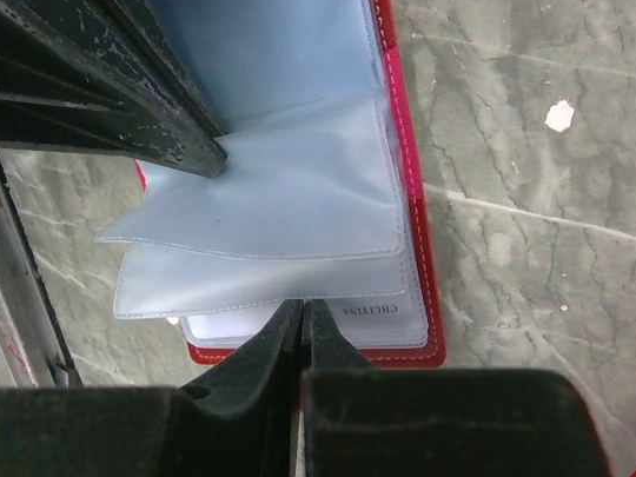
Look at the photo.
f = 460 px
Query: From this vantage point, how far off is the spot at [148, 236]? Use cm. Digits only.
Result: 14.1
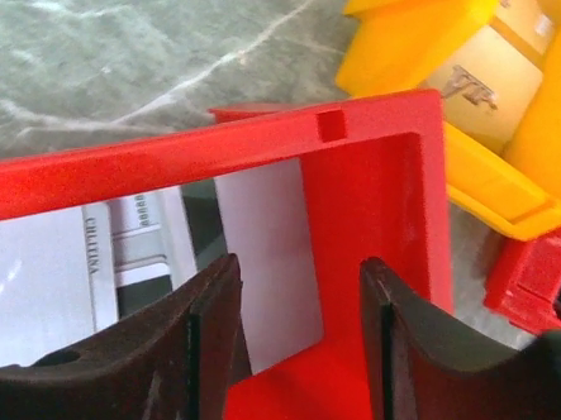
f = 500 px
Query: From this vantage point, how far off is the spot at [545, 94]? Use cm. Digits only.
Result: 22.5
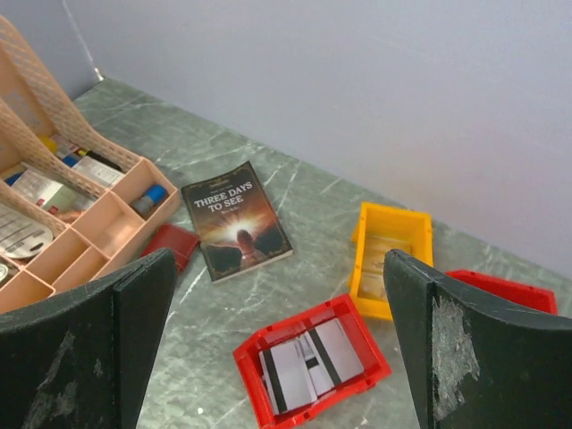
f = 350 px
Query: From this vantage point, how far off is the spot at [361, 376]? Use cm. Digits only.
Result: 50.2
